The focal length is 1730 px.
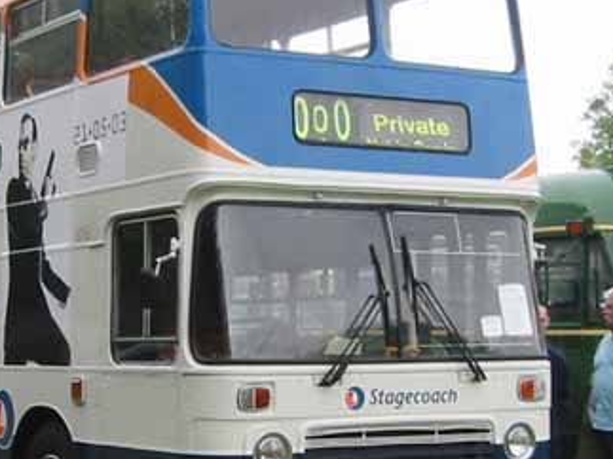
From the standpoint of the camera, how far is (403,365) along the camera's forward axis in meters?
10.5

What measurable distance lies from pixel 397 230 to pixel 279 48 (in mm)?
1331

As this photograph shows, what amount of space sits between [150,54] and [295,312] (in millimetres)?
1905

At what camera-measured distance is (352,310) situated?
10416mm

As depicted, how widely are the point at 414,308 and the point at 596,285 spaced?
13.5 ft

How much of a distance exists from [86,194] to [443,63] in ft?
8.19

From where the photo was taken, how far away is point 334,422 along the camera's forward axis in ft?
33.7

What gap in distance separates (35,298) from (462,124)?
10.8 ft

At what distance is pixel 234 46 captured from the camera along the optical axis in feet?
34.1

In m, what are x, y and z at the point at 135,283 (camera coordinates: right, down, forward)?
(-1.06, 0.34, 10.78)

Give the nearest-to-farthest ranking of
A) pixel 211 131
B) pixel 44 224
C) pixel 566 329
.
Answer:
pixel 211 131
pixel 44 224
pixel 566 329

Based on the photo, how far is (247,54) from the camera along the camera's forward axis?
10.4m

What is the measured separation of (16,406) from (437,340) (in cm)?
342

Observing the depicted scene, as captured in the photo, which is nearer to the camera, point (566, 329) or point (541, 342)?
point (541, 342)

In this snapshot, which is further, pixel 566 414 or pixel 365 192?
pixel 566 414

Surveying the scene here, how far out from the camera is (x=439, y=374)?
10.7 meters

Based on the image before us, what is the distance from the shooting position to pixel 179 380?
10.1 meters

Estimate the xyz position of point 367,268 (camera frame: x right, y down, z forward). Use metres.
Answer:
(0.37, 0.24, 10.49)

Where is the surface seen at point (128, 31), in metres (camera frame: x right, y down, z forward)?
(-1.14, -1.27, 11.13)

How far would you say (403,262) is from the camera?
1062cm

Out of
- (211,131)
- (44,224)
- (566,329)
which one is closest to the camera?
(211,131)

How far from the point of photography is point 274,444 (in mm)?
10075

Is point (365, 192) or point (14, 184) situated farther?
point (14, 184)
